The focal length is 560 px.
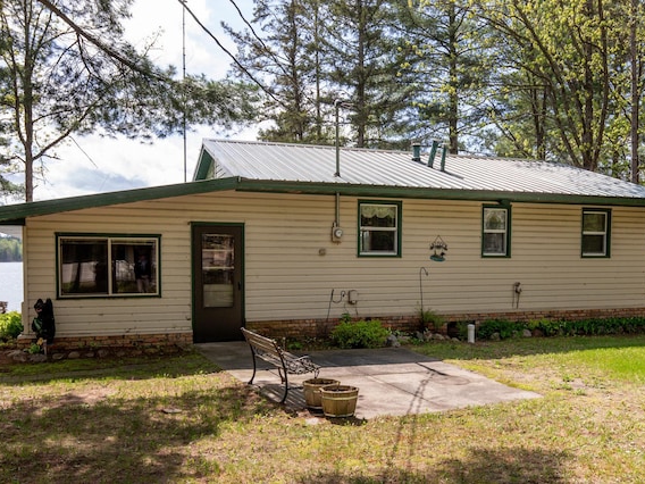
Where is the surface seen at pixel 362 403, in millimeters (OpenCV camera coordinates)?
(470, 1882, 6512)

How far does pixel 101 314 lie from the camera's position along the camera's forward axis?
951 centimetres

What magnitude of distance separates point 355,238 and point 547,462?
6.88 m

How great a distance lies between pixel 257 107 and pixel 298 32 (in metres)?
13.4

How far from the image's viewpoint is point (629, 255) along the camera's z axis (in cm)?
1351

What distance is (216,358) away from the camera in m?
8.99

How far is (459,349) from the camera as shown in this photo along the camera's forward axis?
1033 centimetres

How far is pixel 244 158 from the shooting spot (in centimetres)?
1169

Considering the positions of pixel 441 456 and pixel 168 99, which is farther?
pixel 168 99

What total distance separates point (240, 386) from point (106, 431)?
6.71 feet

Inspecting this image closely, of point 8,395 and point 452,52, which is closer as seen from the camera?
point 8,395

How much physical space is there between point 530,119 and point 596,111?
3.75 m

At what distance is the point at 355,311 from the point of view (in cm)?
1119

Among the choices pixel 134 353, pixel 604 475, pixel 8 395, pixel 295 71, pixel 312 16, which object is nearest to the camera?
pixel 604 475

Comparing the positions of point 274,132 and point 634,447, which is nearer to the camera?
point 634,447

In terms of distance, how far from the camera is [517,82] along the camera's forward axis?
2253cm

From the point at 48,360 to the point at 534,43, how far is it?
56.5 feet

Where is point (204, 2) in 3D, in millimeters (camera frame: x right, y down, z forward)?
(-1247, -2539, 5977)

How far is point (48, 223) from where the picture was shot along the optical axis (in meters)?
9.17

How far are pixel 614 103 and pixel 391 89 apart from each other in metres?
8.99

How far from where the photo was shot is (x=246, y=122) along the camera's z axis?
827cm

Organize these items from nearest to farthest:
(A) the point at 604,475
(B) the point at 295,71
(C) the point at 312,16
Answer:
1. (A) the point at 604,475
2. (C) the point at 312,16
3. (B) the point at 295,71

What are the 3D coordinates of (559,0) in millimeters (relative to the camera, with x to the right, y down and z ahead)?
(7597, -7742, 17848)
